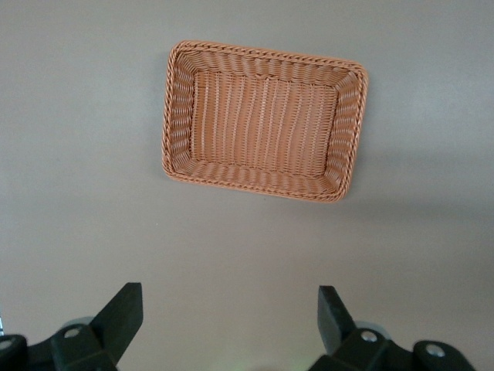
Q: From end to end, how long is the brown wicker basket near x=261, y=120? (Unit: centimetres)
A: 34.4
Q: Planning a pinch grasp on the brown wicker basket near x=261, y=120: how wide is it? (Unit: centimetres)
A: 24.5
